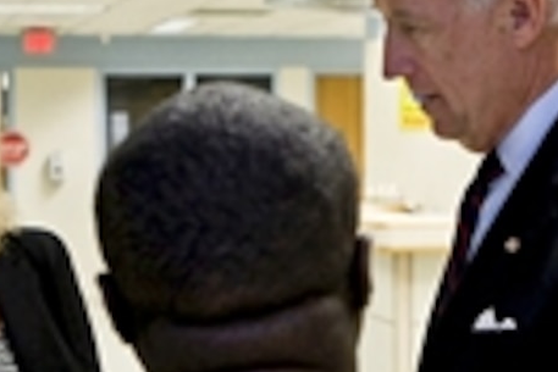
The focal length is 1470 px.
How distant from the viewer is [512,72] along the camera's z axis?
5.79ft

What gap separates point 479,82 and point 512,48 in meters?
0.06

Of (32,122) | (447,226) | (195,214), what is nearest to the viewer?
(195,214)

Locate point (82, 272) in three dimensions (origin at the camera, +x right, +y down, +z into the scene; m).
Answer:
(-1.86, 0.82, 13.86)

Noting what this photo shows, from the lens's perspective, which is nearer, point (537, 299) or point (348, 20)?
point (537, 299)

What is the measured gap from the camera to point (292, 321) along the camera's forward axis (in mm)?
821

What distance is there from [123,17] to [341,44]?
321cm

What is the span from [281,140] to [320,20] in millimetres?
11997

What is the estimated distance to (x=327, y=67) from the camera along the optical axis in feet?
50.0

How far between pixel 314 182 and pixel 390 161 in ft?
25.4

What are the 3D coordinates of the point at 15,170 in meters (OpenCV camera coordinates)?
(-2.65, -0.17, 14.73)

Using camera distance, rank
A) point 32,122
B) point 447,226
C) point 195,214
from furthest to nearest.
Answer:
point 32,122, point 447,226, point 195,214

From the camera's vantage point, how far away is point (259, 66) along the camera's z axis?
597 inches

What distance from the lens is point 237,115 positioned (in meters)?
0.83

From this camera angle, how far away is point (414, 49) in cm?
180

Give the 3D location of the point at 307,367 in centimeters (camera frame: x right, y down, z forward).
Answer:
(2, 10, 82)

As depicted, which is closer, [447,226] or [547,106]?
[547,106]

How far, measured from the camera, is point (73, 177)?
1505 centimetres

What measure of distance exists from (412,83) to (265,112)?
3.34 feet

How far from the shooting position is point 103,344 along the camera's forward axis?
34.7 feet

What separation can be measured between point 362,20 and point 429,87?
418 inches

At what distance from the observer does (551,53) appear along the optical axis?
5.79 ft
